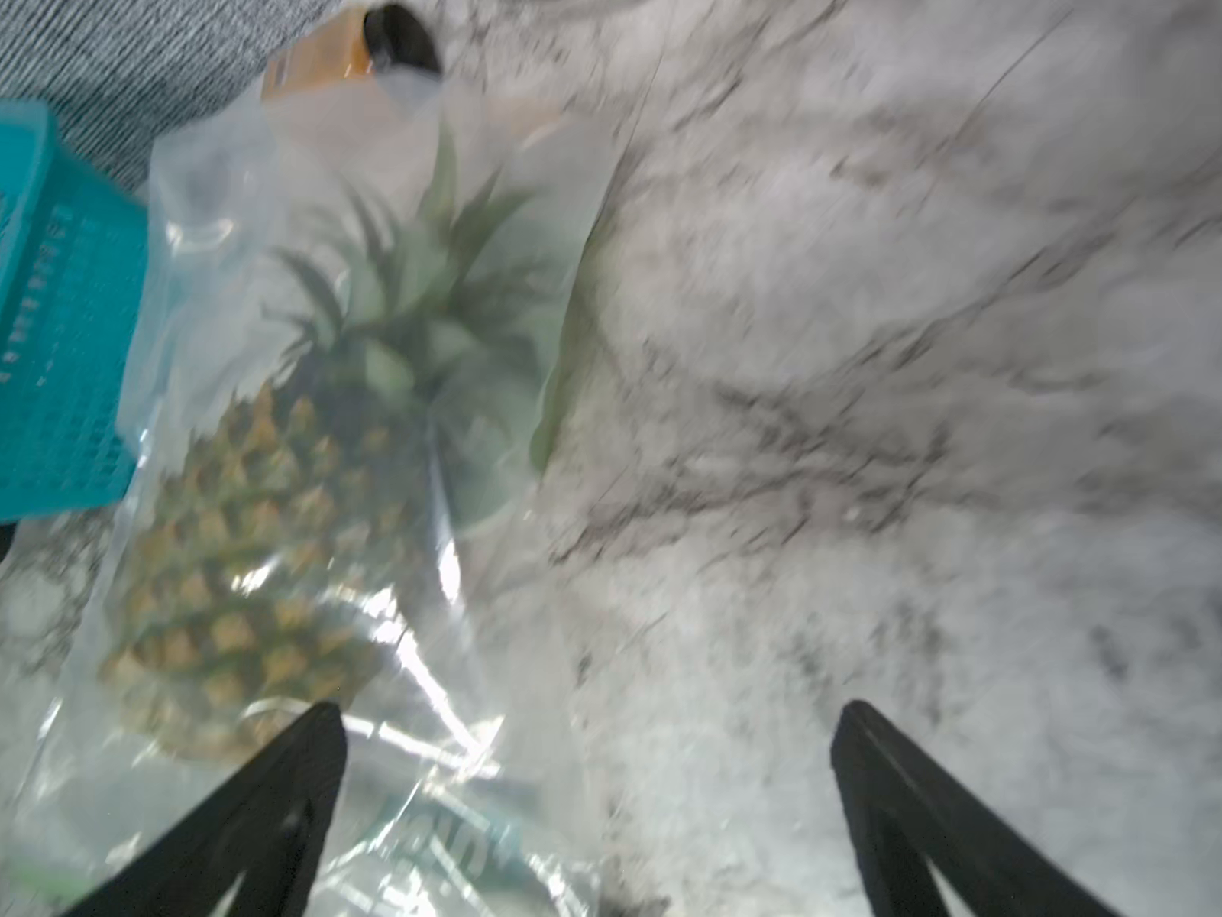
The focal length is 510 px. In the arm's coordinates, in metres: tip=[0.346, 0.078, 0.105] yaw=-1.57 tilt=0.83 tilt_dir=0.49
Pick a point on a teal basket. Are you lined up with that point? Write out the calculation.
Teal basket: at (10, 281)
Spot straight below the gripper: (718, 668)
Error right in the picture ≈ -0.369 m
Error up in the picture ≈ 0.177 m
Picture right, in the arm's axes = (cos(yaw), sin(yaw)) = (cos(-1.57), sin(-1.57)) = (0.001, -1.000)
Picture up, in the arm's axes = (-sin(yaw), cos(yaw)) = (1.000, 0.001)
Move = error right · picture right + error up · picture up = -0.369 · (0.001, -1.000) + 0.177 · (1.000, 0.001) = (0.177, 0.369) m
New position = tip + move = (0.346, 0.078) + (0.177, 0.369) = (0.523, 0.447) m
Distance to move = √(0.177² + 0.369²) = 0.409 m
Lined up (within 0.02 m)? 0.409 ≥ 0.02, so no
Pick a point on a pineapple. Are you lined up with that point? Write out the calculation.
Pineapple: at (280, 565)
Spot straight below the gripper: (718, 668)
Error right in the picture ≈ -0.125 m
Error up in the picture ≈ 0.030 m
Picture right, in the arm's axes = (cos(yaw), sin(yaw)) = (cos(-1.57), sin(-1.57)) = (0.001, -1.000)
Picture up, in the arm's axes = (-sin(yaw), cos(yaw)) = (1.000, 0.001)
Move = error right · picture right + error up · picture up = -0.125 · (0.001, -1.000) + 0.030 · (1.000, 0.001) = (0.030, 0.125) m
New position = tip + move = (0.346, 0.078) + (0.030, 0.125) = (0.376, 0.203) m
Distance to move = √(0.030² + 0.125²) = 0.129 m
Lined up (within 0.02 m)? 0.129 ≥ 0.02, so no
